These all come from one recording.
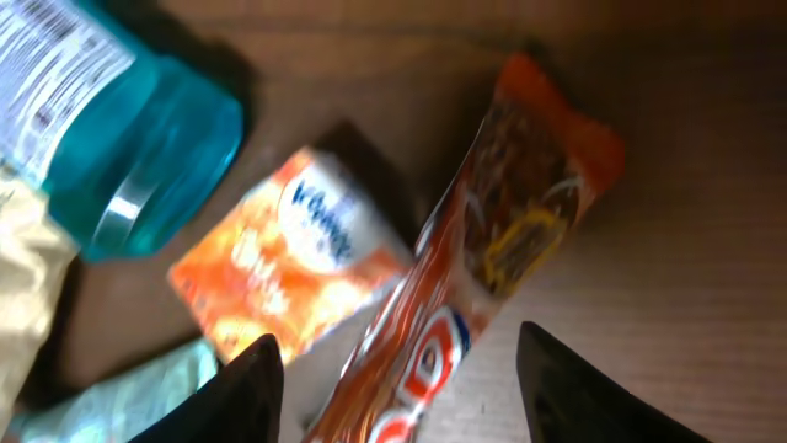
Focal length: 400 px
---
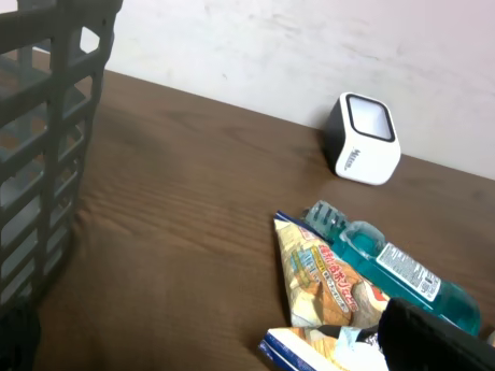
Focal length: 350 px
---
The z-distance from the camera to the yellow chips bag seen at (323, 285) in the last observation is two hundred seventy-four millimetres.
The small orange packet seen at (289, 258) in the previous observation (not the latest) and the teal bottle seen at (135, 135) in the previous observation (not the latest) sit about sixty-eight millimetres from each other.
